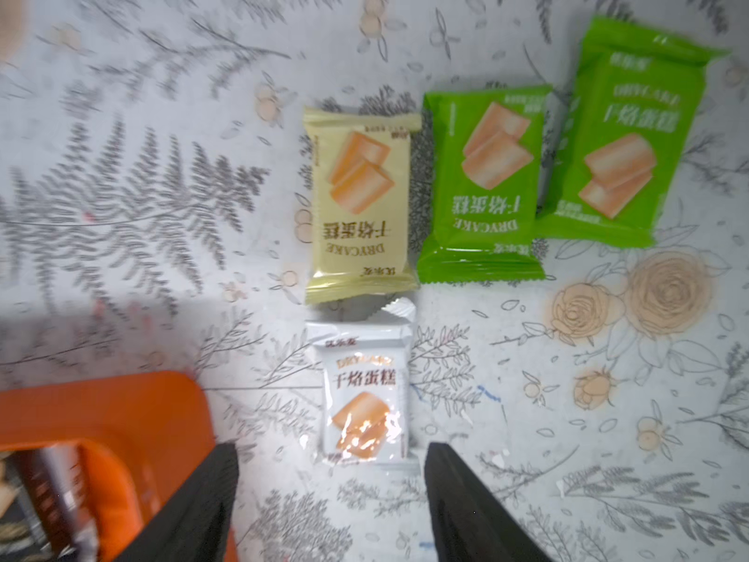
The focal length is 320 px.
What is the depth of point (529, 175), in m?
0.136
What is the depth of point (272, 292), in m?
0.168
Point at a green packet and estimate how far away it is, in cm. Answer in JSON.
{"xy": [640, 75], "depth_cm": 13.0}
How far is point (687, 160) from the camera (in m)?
0.146
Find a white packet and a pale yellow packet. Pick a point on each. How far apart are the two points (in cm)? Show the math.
White packet: at (362, 352), depth ≈ 15.2 cm
Pale yellow packet: at (362, 145), depth ≈ 14.1 cm
Gap in the image plane ≈ 8.8 cm
Depth gap = 15.2 - 14.1 = 1.1 cm
Straight-line distance = √(gap in the image plane² + depth gap²) = √(8.8² + 1.1²) = 8.9 cm
